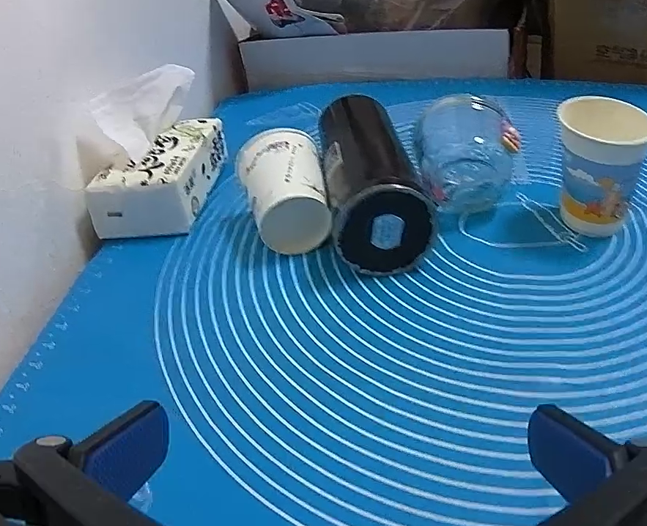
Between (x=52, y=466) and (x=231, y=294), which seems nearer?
(x=52, y=466)

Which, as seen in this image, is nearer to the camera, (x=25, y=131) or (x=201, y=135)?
(x=25, y=131)

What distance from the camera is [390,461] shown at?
0.816 ft

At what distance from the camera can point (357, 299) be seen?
35.0cm

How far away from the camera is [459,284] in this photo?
1.139ft

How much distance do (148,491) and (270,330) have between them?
0.13 meters

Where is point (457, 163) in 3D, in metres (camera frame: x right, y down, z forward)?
(0.097, -0.072, 0.383)

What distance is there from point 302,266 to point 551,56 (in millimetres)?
550

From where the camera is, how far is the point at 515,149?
37.3 centimetres

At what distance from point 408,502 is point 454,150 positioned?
0.26 metres

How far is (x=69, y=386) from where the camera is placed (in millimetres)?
317

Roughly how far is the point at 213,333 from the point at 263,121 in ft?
1.16

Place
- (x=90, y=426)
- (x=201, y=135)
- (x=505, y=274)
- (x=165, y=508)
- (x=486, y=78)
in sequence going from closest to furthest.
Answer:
(x=165, y=508)
(x=90, y=426)
(x=505, y=274)
(x=201, y=135)
(x=486, y=78)

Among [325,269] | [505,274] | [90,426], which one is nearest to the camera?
[90,426]

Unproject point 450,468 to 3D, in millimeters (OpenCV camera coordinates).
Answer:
(59, 97, 240)

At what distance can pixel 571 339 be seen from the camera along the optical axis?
0.957 ft

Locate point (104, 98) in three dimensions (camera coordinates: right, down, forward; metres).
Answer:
(-0.191, -0.143, 0.432)

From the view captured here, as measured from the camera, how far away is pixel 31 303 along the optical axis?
383 mm

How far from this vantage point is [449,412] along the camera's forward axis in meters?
0.27

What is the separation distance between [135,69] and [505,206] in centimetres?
38.6

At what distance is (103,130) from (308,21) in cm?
34.7

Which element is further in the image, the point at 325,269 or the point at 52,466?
the point at 325,269

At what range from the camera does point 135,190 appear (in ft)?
1.38
